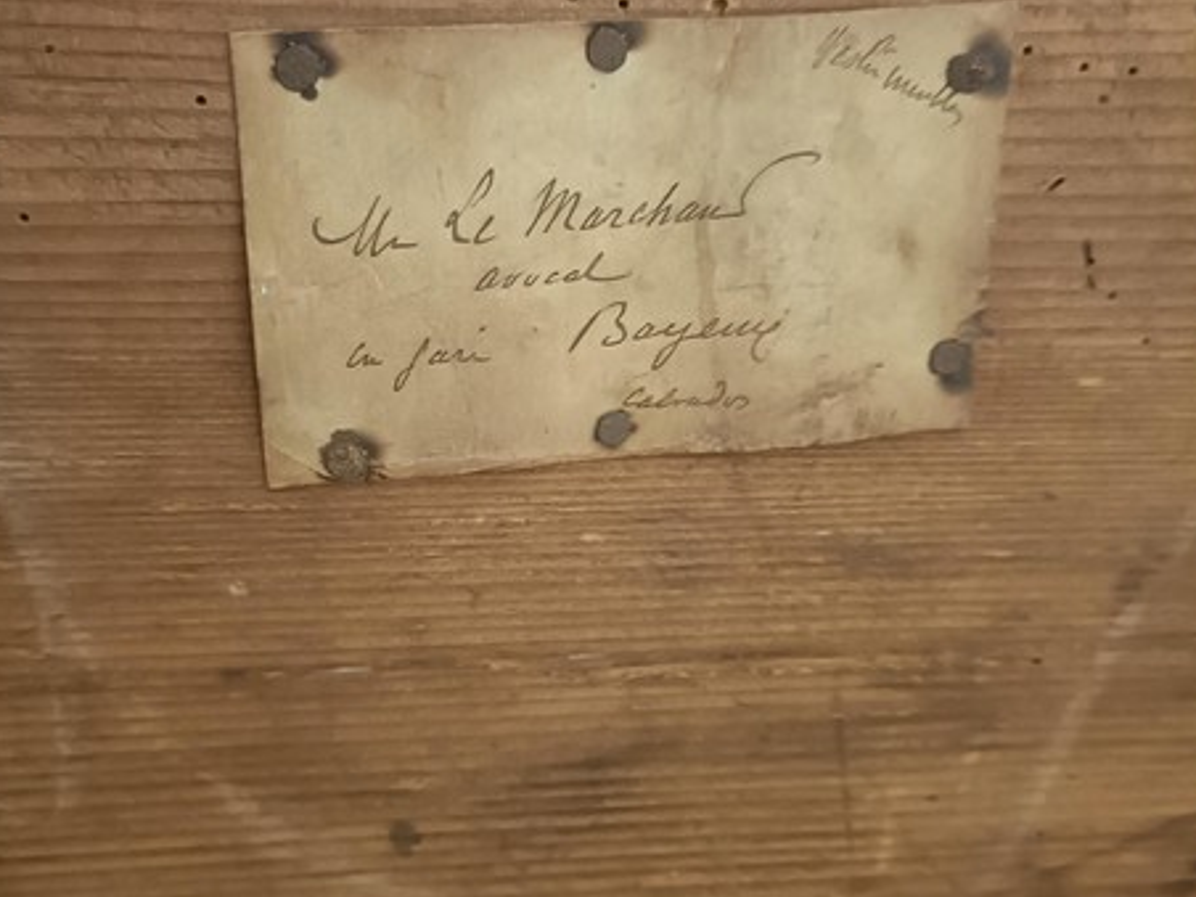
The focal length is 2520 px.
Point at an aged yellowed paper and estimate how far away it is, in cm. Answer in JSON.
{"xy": [615, 234], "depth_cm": 42.6}
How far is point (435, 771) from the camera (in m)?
0.464
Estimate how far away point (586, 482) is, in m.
0.447
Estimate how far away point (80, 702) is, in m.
0.450
